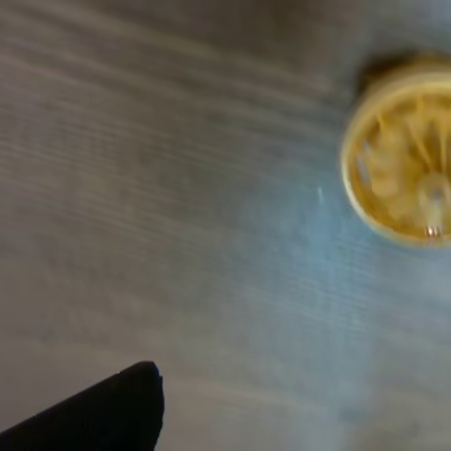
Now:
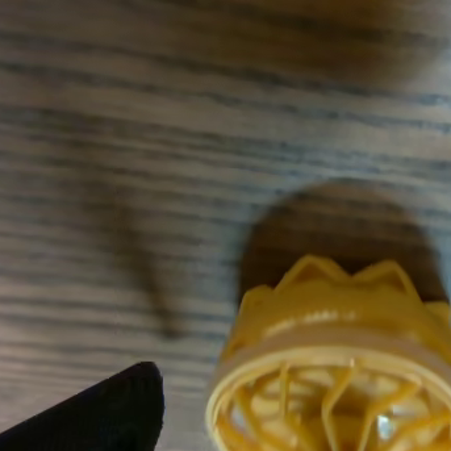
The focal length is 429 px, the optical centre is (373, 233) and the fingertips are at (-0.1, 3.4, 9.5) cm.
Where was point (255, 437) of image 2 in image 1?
[370, 186]
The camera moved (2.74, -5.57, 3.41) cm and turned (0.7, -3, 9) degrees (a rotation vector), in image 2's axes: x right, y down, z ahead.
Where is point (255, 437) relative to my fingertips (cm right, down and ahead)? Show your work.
Match in image 1: (370, 186)
Lens distortion: small
With the camera's turn undone = (370, 186) rotated by (-0.7, 3, -9) degrees = (385, 191)
Shift in y = 191 − 437 = -246 px
Pixels from centre = 191 − 233 = -42 px
Depth = (focal length × move down − pixels from centre × move ahead) / shift = (429 × (-5.57) − (-42) × 3.41) / (-246) = (-2389.53 − (-143.22)) / (-246) = -2246.31 / (-246) = 9.1 cm
Right of the camera = (x − centre x) × depth / focal length = (255 − 373) × 9.1 / 429 = -2.5 cm
Down from the camera = (y − centre y) × depth / focal length = (437 − 233) × 9.1 / 429 = 4.3 cm
Offset = (right, down, depth) − fingertips = (-2.5, 4.3, 9.1) − (-0.1, 3.4, 9.5) = (-2.4, 0.9, -0.4) cm
Between the fingers? maybe
